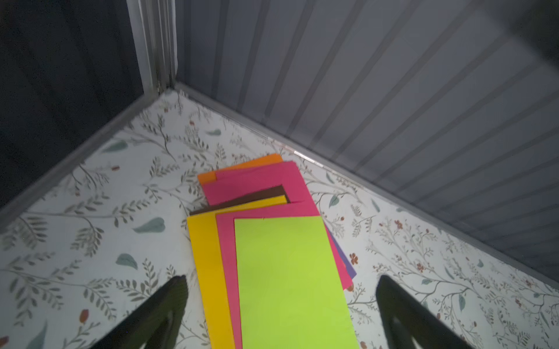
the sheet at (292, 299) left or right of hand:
right
